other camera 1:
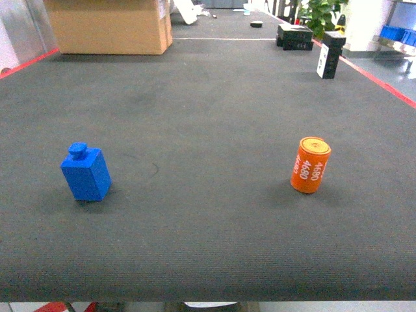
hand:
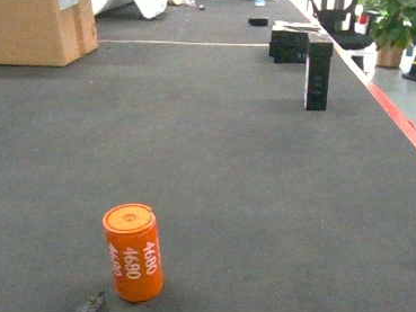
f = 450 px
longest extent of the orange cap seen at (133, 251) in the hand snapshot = 0.090 meters
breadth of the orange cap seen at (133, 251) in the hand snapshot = 0.042 meters
